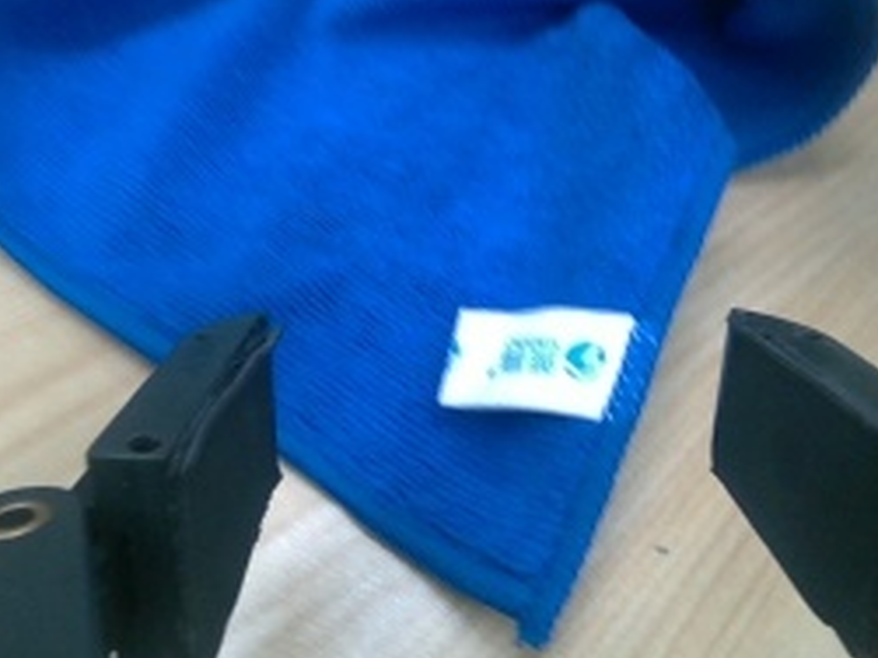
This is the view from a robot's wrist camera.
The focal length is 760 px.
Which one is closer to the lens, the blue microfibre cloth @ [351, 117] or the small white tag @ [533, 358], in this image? small white tag
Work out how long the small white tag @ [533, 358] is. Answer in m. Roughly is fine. 0.03
